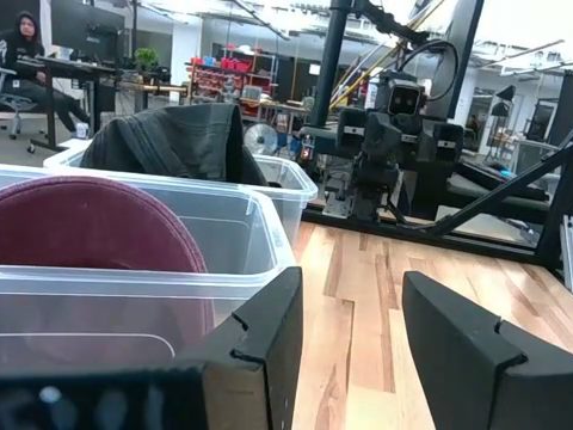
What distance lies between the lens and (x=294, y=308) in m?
0.084

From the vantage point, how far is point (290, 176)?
487mm

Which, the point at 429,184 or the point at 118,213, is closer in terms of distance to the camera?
the point at 118,213

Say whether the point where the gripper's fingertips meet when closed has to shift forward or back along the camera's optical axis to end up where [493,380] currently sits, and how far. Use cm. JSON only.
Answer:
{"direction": "back", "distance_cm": 4.9}

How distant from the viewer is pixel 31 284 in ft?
0.572

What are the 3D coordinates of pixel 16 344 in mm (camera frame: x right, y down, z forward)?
(-125, 60, 190)

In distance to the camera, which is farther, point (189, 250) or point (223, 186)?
point (223, 186)

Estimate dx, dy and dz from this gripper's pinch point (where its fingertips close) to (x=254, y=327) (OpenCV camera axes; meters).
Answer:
(-0.026, 0.000, -0.037)

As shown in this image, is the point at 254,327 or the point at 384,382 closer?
the point at 254,327

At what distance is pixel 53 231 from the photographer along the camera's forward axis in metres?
0.224

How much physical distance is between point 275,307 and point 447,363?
1.45 inches

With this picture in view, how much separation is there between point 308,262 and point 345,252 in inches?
3.24

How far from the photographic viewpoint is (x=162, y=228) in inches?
8.36

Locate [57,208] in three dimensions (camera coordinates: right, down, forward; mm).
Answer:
(-123, -4, 221)

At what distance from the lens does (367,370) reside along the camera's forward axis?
1.151 ft

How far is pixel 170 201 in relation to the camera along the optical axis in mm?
360

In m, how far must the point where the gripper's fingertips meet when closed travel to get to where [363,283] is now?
0.441

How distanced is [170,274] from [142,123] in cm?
29.7

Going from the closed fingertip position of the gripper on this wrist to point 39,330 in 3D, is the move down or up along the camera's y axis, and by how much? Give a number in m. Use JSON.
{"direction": "down", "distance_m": 0.033}

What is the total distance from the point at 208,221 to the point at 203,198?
0.072ft

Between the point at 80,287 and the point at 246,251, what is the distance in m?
0.198

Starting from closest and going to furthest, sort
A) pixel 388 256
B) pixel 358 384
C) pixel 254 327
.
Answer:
pixel 254 327 < pixel 358 384 < pixel 388 256

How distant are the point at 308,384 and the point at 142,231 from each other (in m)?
0.200

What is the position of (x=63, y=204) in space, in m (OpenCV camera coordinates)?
(-0.120, -0.005, 0.220)

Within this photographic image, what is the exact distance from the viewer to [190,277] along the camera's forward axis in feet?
0.616

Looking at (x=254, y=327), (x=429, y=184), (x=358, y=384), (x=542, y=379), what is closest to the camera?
(x=542, y=379)

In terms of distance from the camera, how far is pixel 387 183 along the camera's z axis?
0.721 m
